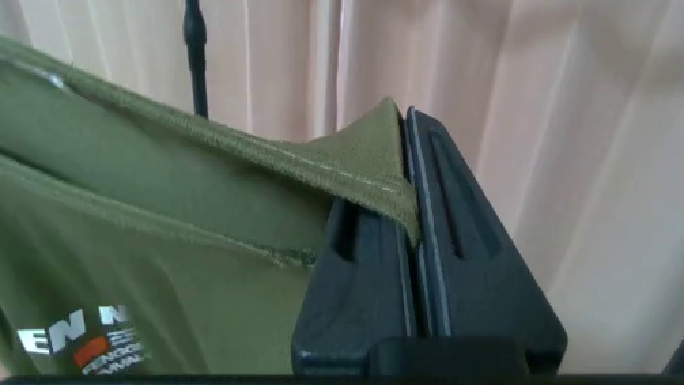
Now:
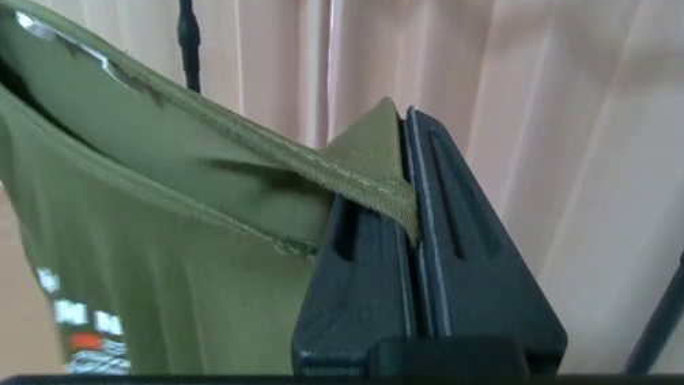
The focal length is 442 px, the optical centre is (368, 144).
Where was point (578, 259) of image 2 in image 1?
[598, 267]
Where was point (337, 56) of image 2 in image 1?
[348, 55]
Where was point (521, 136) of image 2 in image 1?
[540, 140]
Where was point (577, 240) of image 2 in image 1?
[597, 247]
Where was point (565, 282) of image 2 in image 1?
[583, 290]
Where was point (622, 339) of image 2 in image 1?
[642, 350]
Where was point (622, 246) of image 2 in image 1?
[644, 255]
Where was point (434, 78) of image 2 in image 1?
[449, 78]
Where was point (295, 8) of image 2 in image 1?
[305, 5]
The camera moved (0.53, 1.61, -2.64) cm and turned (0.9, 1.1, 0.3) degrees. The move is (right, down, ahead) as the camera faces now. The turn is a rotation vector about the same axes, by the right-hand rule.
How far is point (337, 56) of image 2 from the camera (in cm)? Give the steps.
Same point in image 1: (348, 55)
Lens distortion: small
Without the rotation = (348, 55) rotated by (-0.9, -1.1, -0.3) degrees = (339, 62)
Shift in y = 62 - 56 = 6 px, too small to triangulate
Depth by eye ~ 84.0 cm
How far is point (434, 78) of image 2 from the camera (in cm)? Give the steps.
Same point in image 1: (449, 78)
Lens distortion: small
Without the rotation = (449, 78) rotated by (-0.9, -1.1, -0.3) degrees = (440, 85)
Shift in y = 85 - 78 = 7 px, too small to triangulate
Depth by eye ~ 77.6 cm
